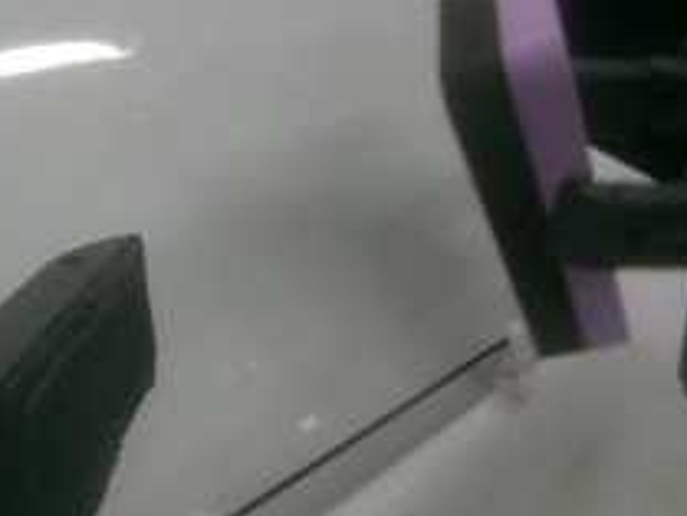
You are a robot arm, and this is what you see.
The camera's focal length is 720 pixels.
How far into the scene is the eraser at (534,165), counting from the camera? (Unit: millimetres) Roughly 164 mm from the viewpoint.
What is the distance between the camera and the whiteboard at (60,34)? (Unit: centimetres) It's 19.6 cm away.
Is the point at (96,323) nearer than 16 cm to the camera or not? Yes.
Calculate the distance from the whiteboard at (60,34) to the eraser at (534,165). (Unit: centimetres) 13.3 cm
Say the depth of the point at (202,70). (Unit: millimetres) Roughly 225 mm from the viewpoint.
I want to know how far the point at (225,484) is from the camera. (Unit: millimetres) 218 mm from the camera.
